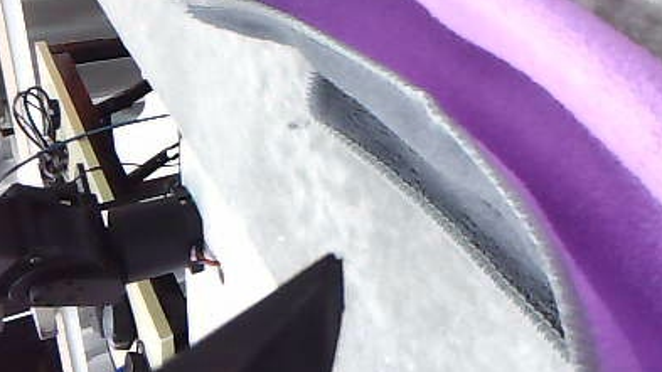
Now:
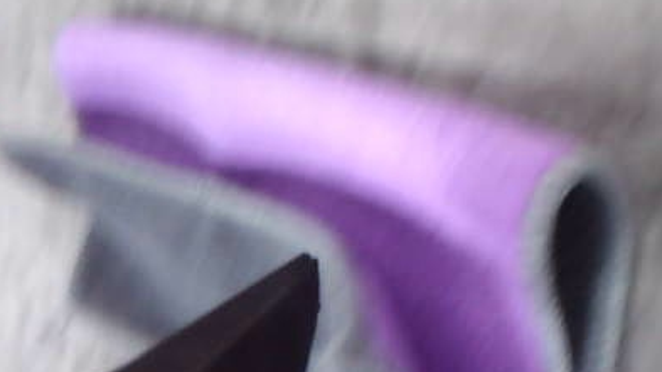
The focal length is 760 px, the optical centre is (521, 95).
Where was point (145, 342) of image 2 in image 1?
[381, 167]
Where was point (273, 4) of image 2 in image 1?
out of view
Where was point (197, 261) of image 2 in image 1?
[435, 142]
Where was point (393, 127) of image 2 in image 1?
[641, 107]
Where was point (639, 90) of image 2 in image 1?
out of view
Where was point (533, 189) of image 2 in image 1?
out of view
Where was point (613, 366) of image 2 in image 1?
out of view
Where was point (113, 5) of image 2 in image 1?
out of view
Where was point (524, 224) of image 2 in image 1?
out of view
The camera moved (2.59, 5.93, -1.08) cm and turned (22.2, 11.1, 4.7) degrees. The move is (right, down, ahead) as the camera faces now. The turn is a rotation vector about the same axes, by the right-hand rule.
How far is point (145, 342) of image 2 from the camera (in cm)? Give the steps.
Same point in image 1: (381, 167)
Lens distortion: small
Corrected for the turn = (381, 167) rotated by (-22.2, -11.1, -4.7) degrees = (211, 530)
Shift in y = 530 - 342 = 188 px
Pixels from centre = 530 - 95 = 435 px
Depth = (focal length * move down - pixels from centre * move ahead) / shift = (760 * 5.93 - 435 * (-1.08)) / 188 = (4506.8 - (-469.8)) / 188 = 4976.6 / 188 = 26.5 cm
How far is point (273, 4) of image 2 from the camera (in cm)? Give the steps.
Same point in image 1: out of view, so can't triangulate
Depth ~ 23.2 cm
